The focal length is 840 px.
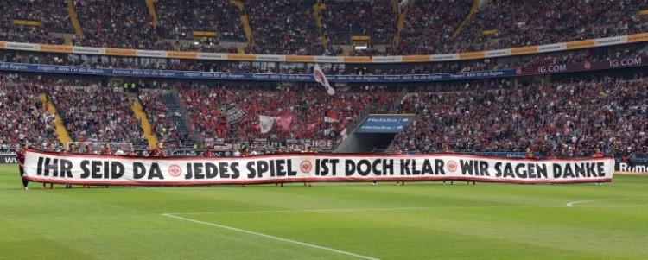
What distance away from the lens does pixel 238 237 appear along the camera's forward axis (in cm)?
1412

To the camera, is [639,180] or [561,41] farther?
[561,41]

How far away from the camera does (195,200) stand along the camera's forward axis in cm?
2380

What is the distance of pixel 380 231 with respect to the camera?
50.1ft

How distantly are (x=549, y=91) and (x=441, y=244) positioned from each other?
64.2 meters

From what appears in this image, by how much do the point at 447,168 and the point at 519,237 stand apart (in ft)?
67.2

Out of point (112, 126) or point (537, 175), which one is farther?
point (112, 126)

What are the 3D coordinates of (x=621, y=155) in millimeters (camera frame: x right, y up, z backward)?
(20135, -1695, -56625)

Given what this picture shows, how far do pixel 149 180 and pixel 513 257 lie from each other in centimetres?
2042

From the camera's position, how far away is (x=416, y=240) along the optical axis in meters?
14.0

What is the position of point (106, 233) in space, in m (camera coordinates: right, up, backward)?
(-3.82, -1.82, -14.70)

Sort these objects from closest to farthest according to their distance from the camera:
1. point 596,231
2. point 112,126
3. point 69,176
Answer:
1. point 596,231
2. point 69,176
3. point 112,126

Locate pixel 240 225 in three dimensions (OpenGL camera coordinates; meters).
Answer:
(-1.64, -1.87, -16.48)

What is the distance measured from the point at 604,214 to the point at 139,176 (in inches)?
668

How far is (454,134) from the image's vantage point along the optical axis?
245ft

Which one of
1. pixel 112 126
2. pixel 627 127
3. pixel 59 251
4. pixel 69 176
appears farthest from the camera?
pixel 112 126

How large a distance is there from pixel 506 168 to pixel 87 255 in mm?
26061

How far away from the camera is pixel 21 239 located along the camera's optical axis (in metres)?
13.8

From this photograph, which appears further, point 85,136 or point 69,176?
point 85,136

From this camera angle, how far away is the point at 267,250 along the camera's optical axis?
12461 millimetres

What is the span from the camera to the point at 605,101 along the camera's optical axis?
6812 cm

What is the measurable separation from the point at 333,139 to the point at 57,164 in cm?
5154

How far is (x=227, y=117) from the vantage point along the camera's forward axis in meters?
79.8
